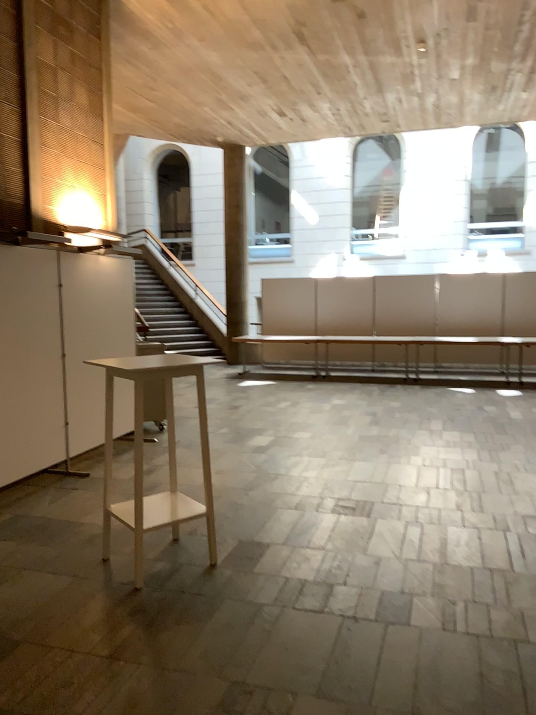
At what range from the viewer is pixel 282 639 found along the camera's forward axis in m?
2.65

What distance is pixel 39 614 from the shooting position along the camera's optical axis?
2883 mm

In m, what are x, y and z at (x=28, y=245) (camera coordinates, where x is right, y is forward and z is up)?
(-1.86, 4.64, 0.81)

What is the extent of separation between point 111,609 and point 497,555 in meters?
2.19

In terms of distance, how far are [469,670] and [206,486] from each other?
1.61 meters

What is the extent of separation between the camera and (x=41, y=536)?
12.5 feet

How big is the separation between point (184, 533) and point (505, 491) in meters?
2.46

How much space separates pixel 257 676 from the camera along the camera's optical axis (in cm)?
240

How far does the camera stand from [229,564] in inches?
134

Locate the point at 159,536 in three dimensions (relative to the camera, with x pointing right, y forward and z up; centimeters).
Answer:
(-68, 374, -117)

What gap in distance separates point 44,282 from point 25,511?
1.80 metres

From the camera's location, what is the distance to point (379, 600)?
299cm

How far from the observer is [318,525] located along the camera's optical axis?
3961 millimetres

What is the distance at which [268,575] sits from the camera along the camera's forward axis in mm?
3270

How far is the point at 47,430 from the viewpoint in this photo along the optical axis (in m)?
4.94

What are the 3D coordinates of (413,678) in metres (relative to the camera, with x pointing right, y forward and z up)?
(0.58, 2.38, -1.31)

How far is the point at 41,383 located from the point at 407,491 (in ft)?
9.98
